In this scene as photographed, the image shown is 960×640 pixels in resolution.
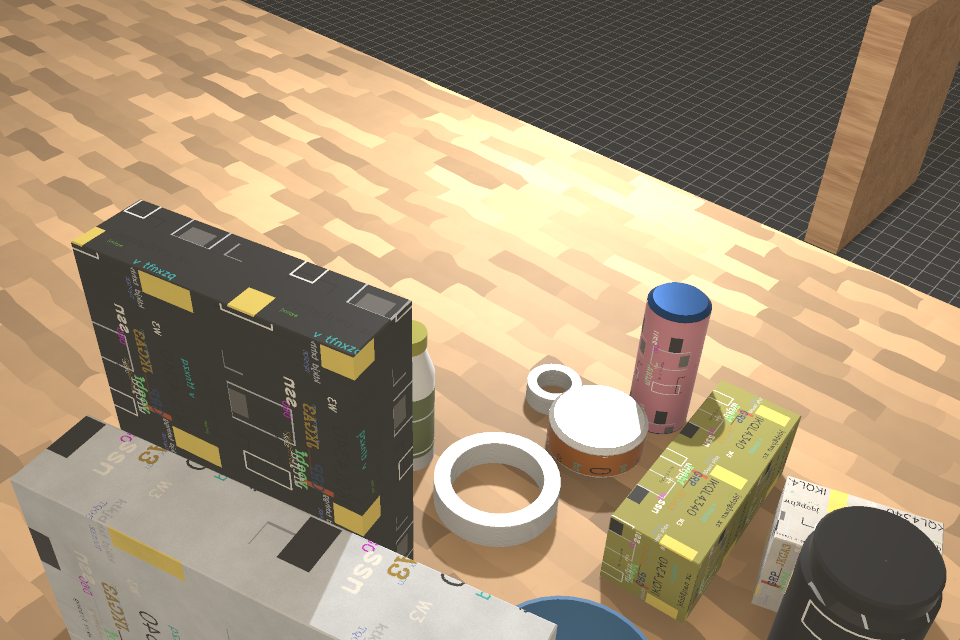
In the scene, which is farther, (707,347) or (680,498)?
(707,347)

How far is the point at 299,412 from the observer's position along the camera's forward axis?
0.547m

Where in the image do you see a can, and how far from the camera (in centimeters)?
[670, 354], 80.2 centimeters

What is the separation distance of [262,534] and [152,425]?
17.3 centimetres

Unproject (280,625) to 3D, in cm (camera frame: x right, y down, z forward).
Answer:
(-9.8, 14.9, 47.6)

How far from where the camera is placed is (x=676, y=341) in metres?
0.793

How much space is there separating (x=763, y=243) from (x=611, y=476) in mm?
425

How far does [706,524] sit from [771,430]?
120mm

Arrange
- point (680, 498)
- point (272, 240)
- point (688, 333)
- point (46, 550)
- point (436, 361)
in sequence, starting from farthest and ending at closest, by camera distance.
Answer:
point (272, 240)
point (436, 361)
point (688, 333)
point (680, 498)
point (46, 550)

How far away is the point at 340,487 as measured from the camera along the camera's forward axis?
0.568 m

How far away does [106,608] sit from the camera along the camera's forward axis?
56.6cm

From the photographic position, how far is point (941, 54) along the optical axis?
6.949ft

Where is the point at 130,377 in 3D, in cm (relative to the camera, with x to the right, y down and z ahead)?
(-22.2, 3.6, 61.8)

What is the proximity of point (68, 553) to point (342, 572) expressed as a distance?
0.173 metres

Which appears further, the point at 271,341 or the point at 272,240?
the point at 272,240

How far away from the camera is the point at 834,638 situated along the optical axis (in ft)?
1.908

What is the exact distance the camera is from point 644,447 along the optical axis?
2.739 feet

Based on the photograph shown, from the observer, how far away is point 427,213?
1.135m
